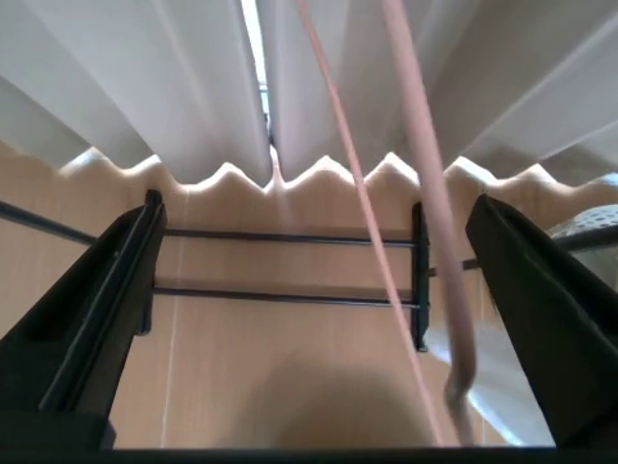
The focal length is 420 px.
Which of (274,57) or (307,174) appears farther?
(307,174)

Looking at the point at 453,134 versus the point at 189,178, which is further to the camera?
the point at 189,178

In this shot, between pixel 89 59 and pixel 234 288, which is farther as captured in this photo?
pixel 234 288

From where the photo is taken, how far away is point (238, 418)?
1.09 m

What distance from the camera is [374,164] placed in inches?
45.15

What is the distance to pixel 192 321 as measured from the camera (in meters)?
1.13

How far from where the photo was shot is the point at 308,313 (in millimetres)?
1142

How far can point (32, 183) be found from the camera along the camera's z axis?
3.885ft

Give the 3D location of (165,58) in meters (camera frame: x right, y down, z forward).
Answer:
(-0.221, -0.266, 0.631)

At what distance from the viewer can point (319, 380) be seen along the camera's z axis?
1112 millimetres

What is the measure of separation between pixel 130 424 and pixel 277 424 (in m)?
0.39

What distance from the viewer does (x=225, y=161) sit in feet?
3.73

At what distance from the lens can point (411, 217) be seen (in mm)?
1196

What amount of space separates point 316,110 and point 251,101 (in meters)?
0.14

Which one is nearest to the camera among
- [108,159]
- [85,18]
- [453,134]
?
[85,18]

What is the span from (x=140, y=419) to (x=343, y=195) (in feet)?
2.68

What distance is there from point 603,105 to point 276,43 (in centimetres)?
60.8

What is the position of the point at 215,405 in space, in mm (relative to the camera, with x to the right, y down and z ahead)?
(-248, 459, 1095)

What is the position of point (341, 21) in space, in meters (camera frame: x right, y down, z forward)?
(0.044, -0.284, 0.567)

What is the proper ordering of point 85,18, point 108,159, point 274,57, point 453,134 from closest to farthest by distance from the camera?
point 85,18
point 274,57
point 453,134
point 108,159

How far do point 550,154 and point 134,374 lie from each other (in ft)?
3.81

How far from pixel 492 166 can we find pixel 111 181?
106.5cm

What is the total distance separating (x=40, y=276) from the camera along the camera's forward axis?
3.728 ft
